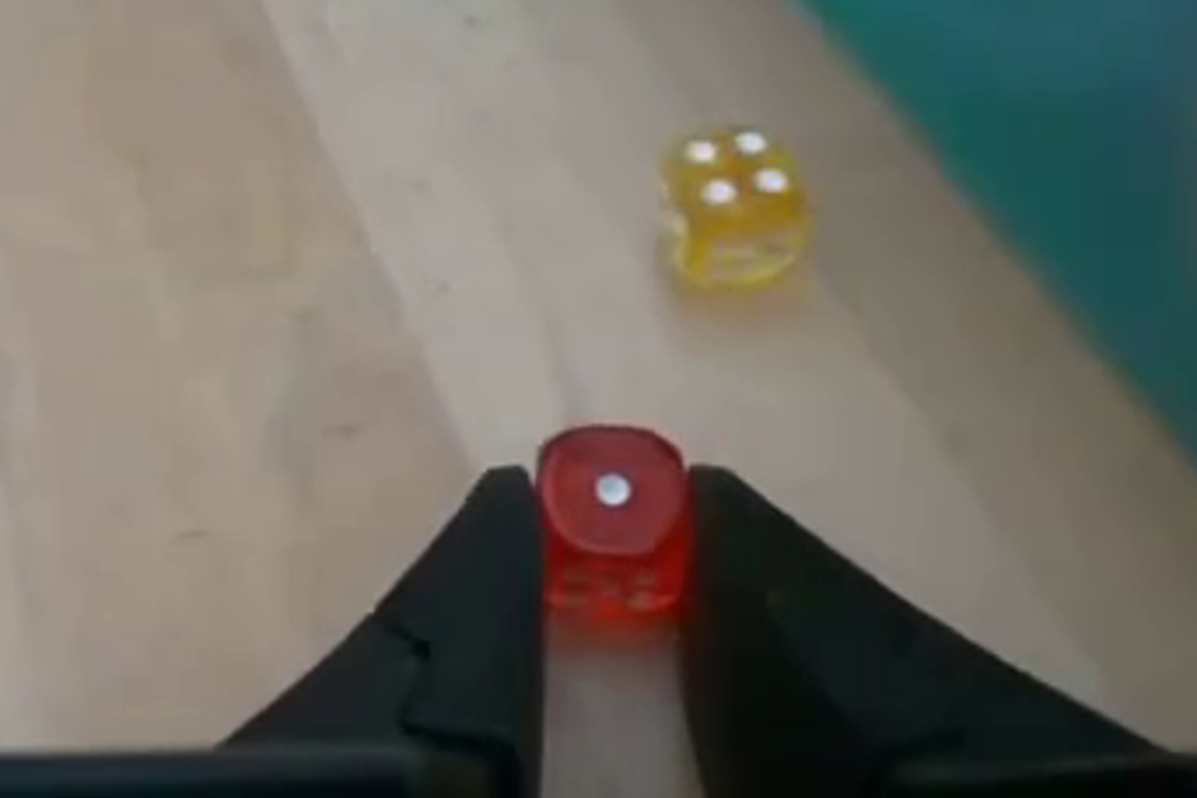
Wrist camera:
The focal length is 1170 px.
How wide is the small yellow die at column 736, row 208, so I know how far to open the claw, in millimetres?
16 millimetres
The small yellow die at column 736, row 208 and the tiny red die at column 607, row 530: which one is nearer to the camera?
the tiny red die
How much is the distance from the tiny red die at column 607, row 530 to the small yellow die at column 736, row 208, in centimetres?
4.9 centimetres
